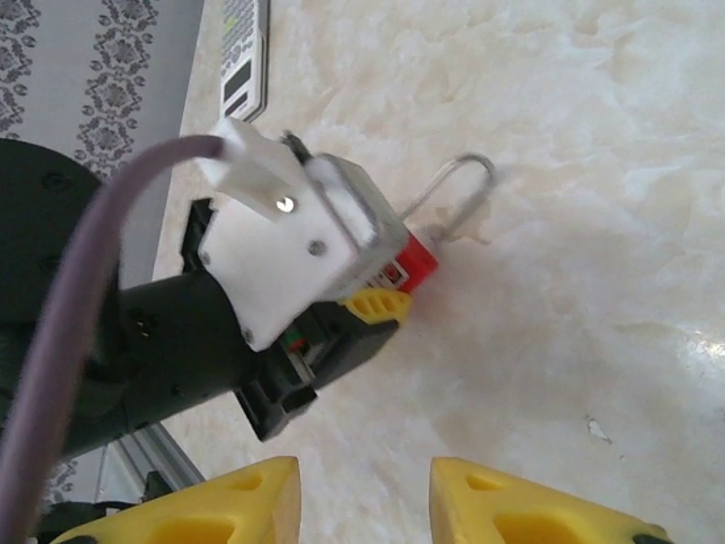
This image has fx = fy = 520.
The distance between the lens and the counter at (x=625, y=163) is 22.4 centimetres.
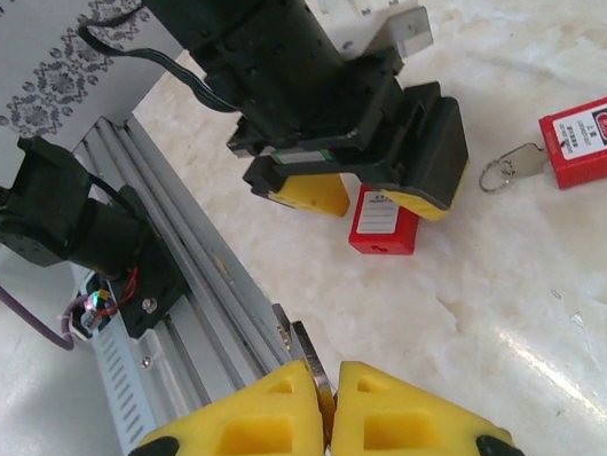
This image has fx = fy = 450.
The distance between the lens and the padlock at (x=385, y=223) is 28.1 centimetres.
